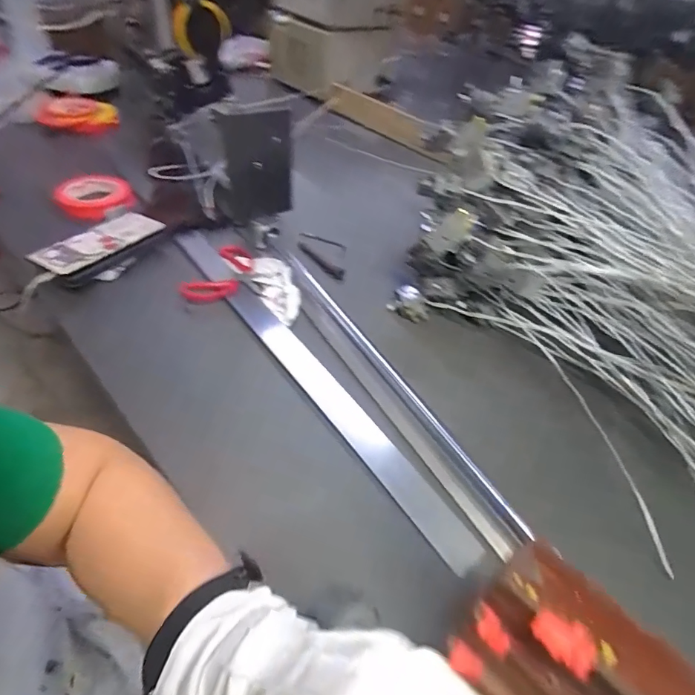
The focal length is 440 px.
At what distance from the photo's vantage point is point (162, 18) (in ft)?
4.176

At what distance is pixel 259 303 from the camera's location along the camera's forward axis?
1.932 ft

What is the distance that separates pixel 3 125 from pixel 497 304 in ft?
3.289

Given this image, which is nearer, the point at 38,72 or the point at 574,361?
the point at 574,361

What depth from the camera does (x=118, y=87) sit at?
1114 mm

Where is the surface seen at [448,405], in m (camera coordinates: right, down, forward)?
(0.122, 0.070, 0.530)

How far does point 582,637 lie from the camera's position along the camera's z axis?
0.735 ft

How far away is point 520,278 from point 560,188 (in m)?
0.132

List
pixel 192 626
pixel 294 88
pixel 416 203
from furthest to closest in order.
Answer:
pixel 294 88, pixel 416 203, pixel 192 626

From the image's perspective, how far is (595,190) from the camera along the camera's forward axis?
1.788 feet

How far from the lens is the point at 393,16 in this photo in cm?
119.3

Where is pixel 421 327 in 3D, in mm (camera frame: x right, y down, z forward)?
(104, -28, 617)

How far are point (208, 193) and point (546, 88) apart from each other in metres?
0.530

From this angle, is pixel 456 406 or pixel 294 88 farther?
pixel 294 88

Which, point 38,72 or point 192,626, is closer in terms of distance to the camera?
point 192,626

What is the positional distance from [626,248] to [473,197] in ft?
0.654

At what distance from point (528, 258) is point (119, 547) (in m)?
0.500

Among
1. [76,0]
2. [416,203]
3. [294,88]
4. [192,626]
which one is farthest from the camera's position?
[294,88]

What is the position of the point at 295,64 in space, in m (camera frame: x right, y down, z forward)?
(-0.144, -0.788, 1.219)

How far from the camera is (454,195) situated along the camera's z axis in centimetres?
52.0

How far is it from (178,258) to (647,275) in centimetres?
62.9

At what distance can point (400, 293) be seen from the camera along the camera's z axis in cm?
61.8

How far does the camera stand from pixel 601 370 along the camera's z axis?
0.518m
